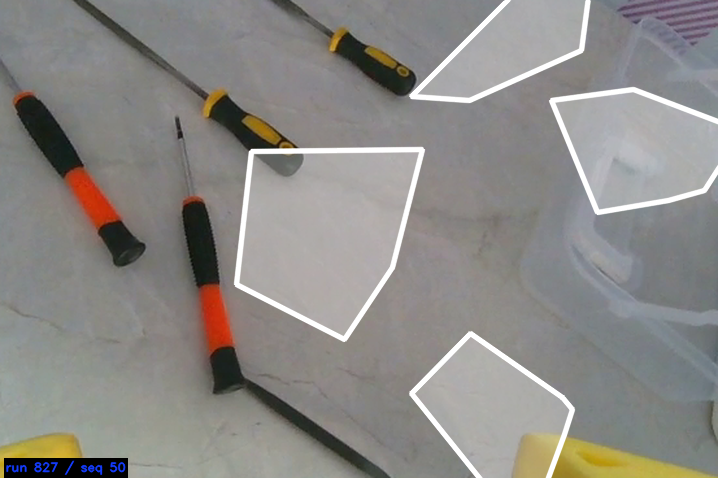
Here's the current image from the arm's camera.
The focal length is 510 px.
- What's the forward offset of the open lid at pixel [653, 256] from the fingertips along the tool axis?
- 26.7 centimetres
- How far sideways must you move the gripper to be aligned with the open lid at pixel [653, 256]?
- 26.2 centimetres to the right
